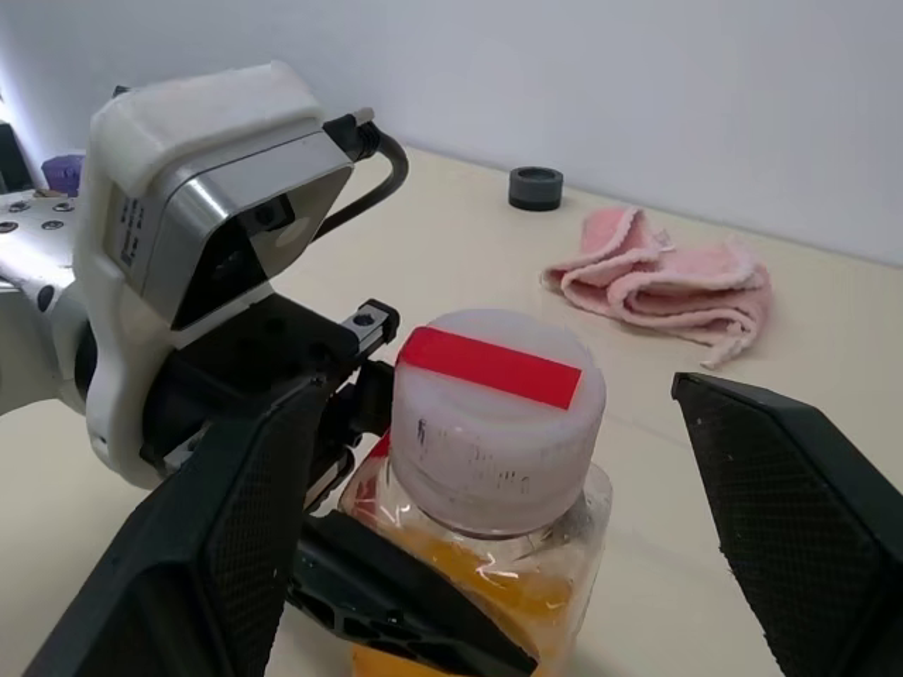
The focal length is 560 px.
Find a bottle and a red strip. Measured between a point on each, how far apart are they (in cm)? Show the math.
Bottle: pixel (484, 483), depth ≈ 10.3 cm
Red strip: pixel (531, 377), depth ≈ 10.6 cm
Offset across the image ≈ 2.1 cm
Depth offset = 10.6 − 10.3 = 0.3 cm
Straight-line distance = √(offset across the image² + depth offset²) = √(2.1² + 0.3²) = 2.1 cm
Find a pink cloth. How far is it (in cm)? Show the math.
Position in the image: (707, 295)
Opposite edges: (582, 239), (763, 324)
Apparent span = √((763 − 582)² + (324 − 239)²) = 200 px
Actual span ≈ 16.2 cm
Depth = focal length × actual span / apparent span = 560 × 16.2 / 200 = 45.4 cm
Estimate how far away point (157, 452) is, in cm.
14.1
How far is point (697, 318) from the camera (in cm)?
42.1
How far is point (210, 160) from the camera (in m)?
0.101
